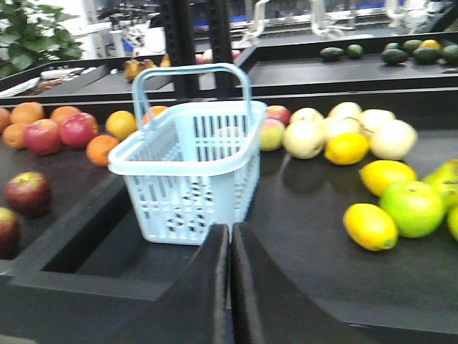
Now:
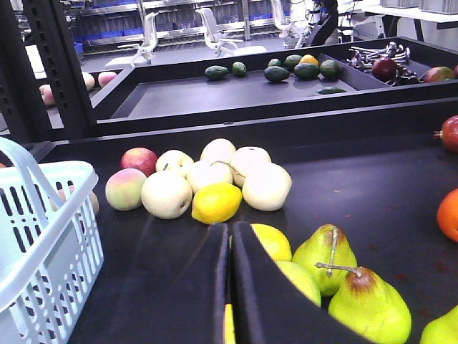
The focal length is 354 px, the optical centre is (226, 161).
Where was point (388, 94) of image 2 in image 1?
out of view
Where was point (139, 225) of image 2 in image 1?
[279, 161]
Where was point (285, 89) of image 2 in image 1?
[402, 71]
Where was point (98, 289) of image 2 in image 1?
[256, 195]
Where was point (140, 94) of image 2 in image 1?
[261, 70]
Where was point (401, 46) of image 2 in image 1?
out of view
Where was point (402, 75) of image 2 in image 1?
out of view
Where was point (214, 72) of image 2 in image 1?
[330, 53]
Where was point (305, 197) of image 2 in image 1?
[425, 154]
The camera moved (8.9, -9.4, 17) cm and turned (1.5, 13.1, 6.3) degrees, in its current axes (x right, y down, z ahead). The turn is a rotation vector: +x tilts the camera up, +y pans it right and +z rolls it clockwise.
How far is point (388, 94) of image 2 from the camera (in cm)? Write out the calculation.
Match in image 1: out of view, so can't triangulate
Estimated depth ≈ 89.2 cm
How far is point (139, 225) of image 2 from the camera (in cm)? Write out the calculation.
Match in image 1: (279, 161)
Lens distortion: small
Corrected for the turn = (279, 161) rotated by (-1.5, -13.1, -6.3) degrees = (198, 169)
Disparity in x = 198 - 139 = 59 px
Pixels from centre = 198 - 226 = -28 px
Depth = (focal length · move right - pixels from centre · move ahead) / disparity = (354 · 8.9 - (-28) · 17) / 59 = (3150.6 - (-476)) / 59 = 3626.6 / 59 = 61.5 cm
